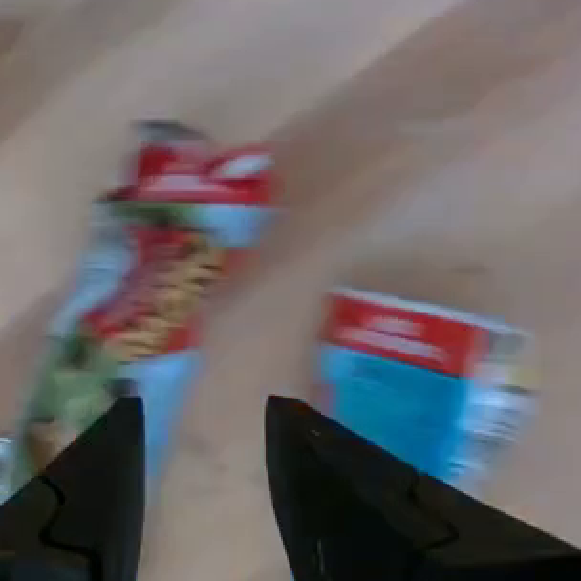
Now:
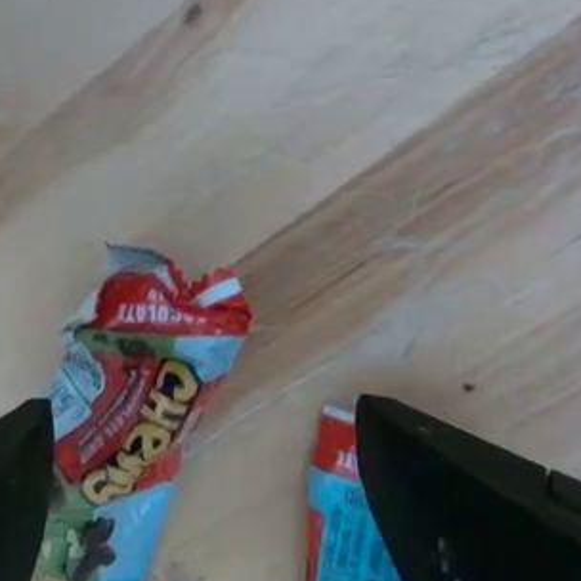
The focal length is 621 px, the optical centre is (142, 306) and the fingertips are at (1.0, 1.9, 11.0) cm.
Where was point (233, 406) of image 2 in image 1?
[257, 272]
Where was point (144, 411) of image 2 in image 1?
[172, 277]
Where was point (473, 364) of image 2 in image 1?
[481, 248]
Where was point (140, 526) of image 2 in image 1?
[166, 388]
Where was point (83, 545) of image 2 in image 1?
[111, 401]
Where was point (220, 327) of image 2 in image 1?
[245, 199]
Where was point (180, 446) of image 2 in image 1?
[203, 304]
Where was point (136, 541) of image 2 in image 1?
[162, 404]
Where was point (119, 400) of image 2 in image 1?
[149, 268]
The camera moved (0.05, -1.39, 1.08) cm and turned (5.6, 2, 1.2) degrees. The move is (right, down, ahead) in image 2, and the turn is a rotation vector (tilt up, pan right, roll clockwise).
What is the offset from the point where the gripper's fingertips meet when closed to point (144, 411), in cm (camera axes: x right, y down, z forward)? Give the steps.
In image 1: (172, 277)
Lens distortion: small
With the camera's turn undone = (172, 277) rotated by (-5.6, -2, -1.2) degrees = (150, 337)
Disparity in y = 337 - 411 = -74 px
Pixels from centre = 337 - 306 = 31 px
Depth = (focal length · move down - pixels from centre · move ahead) / disparity = (621 · (-1.39) - 31 · 1.08) / (-74) = (-863.19 - 33.48) / (-74) = -896.67 / (-74) = 12.1 cm
Right of the camera = (x - centre x) · depth / focal length = (144 - 142) · 12.1 / 621 = 0.0 cm
Down from the camera = (y - centre y) · depth / focal length = (411 - 306) · 12.1 / 621 = 2.0 cm
From the fingertips = (right, down, depth) - fingertips = (0.0, 2.0, 12.1) - (1.0, 1.9, 11.0) = (-1.0, 0.1, 1.1) cm
If I closed now, would that point be between the fingertips? maybe
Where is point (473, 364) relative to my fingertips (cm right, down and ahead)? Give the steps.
In image 1: (481, 248)
Lens distortion: small
With the camera's turn undone = (481, 248) rotated by (-5.6, -2, -1.2) degrees = (451, 303)
Disparity in y = 303 - 364 = -61 px
Pixels from centre = 303 - 306 = -3 px
Depth = (focal length · move down - pixels from centre · move ahead) / disparity = (621 · (-1.39) - (-3) · 1.08) / (-61) = (-863.19 - (-3.24)) / (-61) = -859.95 / (-61) = 14.1 cm
Right of the camera = (x - centre x) · depth / focal length = (473 - 142) · 14.1 / 621 = 7.5 cm
Down from the camera = (y - centre y) · depth / focal length = (364 - 306) · 14.1 / 621 = 1.3 cm
From the fingertips = (right, down, depth) - fingertips = (7.5, 1.3, 14.1) - (1.0, 1.9, 11.0) = (6.5, -0.6, 3.1) cm
If I closed now, would that point be between the fingertips? no
